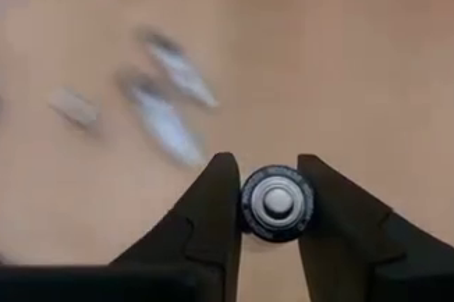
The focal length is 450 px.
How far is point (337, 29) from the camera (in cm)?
25.1
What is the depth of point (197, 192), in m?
0.081
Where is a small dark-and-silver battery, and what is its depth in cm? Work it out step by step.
Pixel: (277, 191)
Endpoints: (277, 166), (277, 241)
Apparent span = 241 - 166 = 75 px
Physical span: about 1.4 cm
Distance = focal length * physical span / apparent span = 450 * 1.4 / 75 = 8.4 cm
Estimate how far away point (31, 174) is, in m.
0.204
